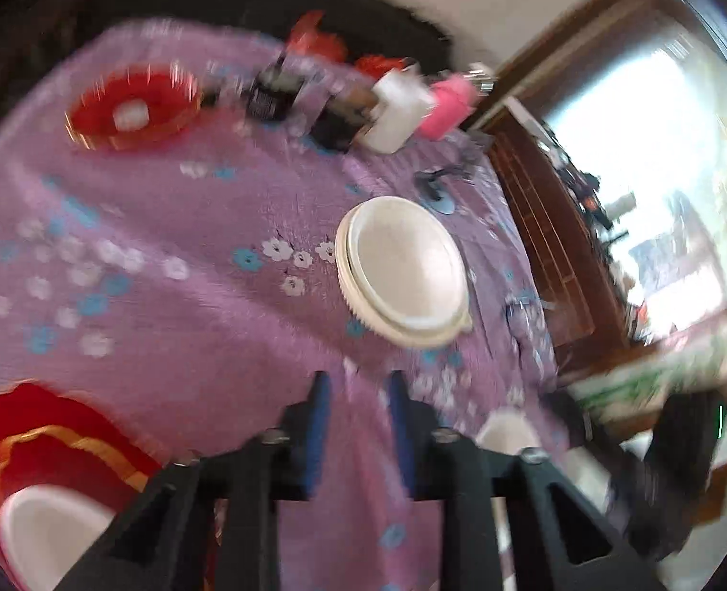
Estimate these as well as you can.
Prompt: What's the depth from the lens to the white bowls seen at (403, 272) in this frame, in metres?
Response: 0.305m

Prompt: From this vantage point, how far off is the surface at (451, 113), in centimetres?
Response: 45.2cm

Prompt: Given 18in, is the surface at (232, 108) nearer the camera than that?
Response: Yes

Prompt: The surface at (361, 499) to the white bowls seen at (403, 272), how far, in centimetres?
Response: 22.2cm

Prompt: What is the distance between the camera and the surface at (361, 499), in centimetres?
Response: 19.6cm

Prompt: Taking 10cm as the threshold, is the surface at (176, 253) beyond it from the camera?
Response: Yes

